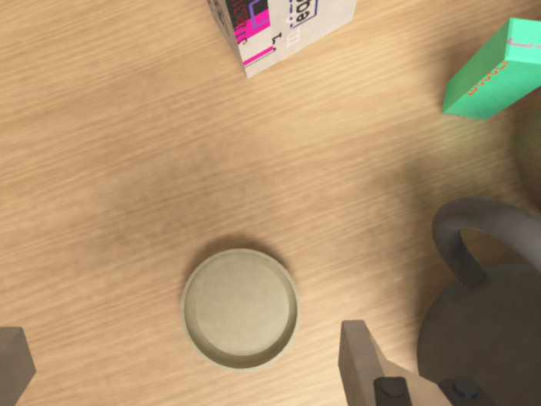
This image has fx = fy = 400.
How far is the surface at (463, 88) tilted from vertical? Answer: 0°.
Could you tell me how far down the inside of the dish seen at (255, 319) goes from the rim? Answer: 0.7 cm.
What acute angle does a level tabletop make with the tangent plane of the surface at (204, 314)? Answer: 0°.
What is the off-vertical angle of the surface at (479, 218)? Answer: 13°.
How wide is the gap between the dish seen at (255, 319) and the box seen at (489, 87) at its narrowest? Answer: 10.3 cm.
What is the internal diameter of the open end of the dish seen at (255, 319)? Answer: 5.1 cm.
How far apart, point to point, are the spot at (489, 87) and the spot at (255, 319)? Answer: 13.7 cm.
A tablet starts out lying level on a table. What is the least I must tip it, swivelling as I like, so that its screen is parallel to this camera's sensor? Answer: 7°.
